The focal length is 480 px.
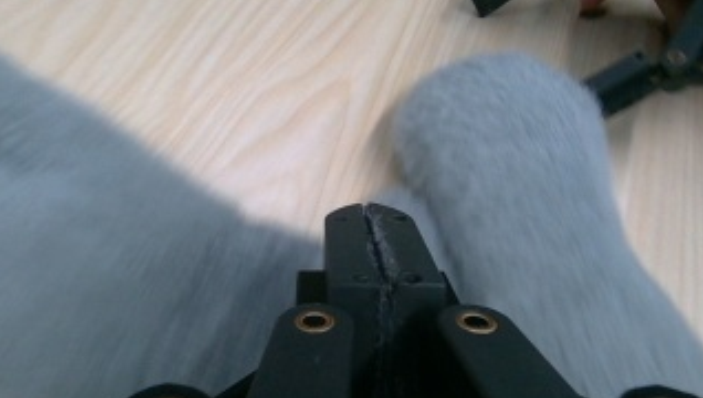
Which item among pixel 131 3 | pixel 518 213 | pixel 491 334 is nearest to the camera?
pixel 491 334

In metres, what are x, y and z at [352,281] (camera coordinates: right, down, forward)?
(0.000, 0.015, 0.085)

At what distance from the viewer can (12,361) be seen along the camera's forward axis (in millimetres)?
132

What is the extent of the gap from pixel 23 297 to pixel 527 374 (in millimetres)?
149

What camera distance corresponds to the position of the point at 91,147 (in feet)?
0.580

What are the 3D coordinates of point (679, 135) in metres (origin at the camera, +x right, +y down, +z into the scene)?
(0.157, -0.030, 0.239)

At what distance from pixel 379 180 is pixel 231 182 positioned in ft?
0.190

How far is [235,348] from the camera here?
146 mm

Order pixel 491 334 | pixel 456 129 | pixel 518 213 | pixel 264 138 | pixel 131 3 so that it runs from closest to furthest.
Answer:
pixel 491 334 < pixel 518 213 < pixel 456 129 < pixel 264 138 < pixel 131 3

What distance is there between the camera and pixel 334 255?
95mm

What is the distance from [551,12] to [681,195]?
0.126m

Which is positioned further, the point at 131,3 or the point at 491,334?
the point at 131,3

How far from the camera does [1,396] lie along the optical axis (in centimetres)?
12.6

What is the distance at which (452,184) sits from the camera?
6.33 inches

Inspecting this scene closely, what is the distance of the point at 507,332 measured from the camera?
2.82 inches

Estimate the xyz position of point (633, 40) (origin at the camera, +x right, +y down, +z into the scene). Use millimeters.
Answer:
(156, -88, 278)

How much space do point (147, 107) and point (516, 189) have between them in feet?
0.476

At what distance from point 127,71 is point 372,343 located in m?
0.174

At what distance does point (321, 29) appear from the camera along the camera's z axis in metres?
0.237

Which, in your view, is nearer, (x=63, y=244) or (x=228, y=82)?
(x=63, y=244)

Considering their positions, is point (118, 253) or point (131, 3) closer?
point (118, 253)

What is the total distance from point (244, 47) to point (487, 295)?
0.510 ft

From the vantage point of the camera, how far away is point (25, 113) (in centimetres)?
18.0
